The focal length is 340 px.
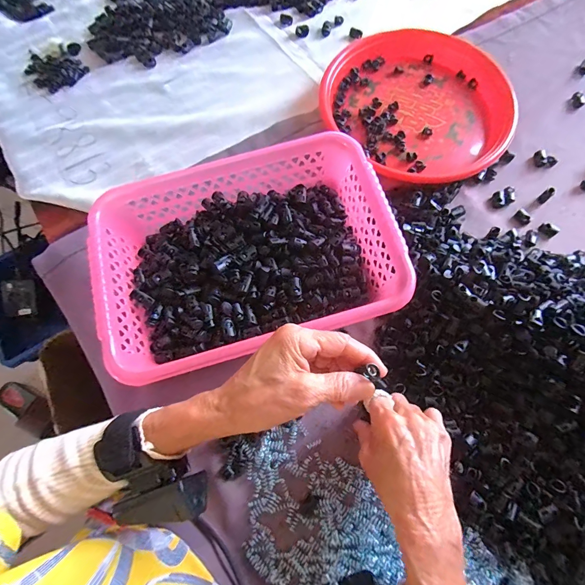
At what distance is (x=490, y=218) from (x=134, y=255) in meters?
0.44

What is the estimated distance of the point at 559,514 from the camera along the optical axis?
11.37 inches

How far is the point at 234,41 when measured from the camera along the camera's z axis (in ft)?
1.82

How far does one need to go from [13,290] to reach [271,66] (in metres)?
0.69

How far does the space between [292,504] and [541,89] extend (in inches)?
25.21

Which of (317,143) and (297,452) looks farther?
(317,143)

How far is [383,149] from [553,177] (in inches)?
8.99

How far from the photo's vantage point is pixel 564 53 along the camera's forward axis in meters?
0.51

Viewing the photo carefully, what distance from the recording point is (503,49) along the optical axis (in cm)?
51.6

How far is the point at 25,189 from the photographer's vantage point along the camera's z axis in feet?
1.58

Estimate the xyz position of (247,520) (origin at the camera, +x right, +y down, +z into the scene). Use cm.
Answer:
(-4.4, 22.8, 32.9)

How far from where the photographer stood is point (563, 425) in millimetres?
309

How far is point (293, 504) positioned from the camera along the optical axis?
330mm

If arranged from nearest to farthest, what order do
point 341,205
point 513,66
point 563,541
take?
point 563,541
point 341,205
point 513,66

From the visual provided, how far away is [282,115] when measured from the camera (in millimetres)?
506

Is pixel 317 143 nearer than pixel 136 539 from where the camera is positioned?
No

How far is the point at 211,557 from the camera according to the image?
0.31 meters

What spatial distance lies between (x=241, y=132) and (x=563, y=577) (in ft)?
1.99

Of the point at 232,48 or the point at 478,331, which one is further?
the point at 232,48

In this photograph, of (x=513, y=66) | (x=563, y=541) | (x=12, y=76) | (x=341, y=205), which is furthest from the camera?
(x=12, y=76)

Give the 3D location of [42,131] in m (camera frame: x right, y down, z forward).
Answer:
(-0.375, -0.241, 0.525)

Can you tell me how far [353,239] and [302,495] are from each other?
0.939ft

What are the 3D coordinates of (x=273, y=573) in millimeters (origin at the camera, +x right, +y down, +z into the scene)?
(-18, 267, 310)
